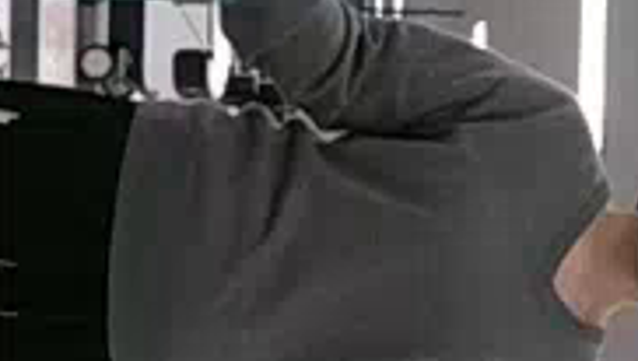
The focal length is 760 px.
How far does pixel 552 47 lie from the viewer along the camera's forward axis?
16.251 feet

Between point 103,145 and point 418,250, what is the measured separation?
1.123 ft

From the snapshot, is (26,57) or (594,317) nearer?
(594,317)

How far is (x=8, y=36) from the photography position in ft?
8.97

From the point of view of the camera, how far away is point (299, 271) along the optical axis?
768 millimetres

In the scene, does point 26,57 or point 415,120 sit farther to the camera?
point 26,57

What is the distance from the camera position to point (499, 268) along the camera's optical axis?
80.9cm

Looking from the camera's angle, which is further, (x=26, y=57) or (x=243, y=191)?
(x=26, y=57)

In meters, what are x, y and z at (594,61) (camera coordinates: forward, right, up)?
(4.238, 1.465, 0.636)

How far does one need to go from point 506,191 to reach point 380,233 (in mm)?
142

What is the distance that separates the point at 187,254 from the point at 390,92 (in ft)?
0.89

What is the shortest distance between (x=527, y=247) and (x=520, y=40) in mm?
5047

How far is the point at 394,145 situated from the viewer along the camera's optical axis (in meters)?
0.81

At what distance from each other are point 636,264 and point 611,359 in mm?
3364

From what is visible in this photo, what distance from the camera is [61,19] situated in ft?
11.02

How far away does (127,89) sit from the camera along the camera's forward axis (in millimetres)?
3852

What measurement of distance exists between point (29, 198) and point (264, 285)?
25.5cm

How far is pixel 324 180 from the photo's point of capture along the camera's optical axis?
2.583 feet

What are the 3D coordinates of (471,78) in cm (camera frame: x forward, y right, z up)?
(82.6, 15.9, 10.7)

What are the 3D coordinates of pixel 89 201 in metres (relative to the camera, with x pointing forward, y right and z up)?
(0.763, -0.236, -0.022)

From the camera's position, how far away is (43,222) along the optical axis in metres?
0.76
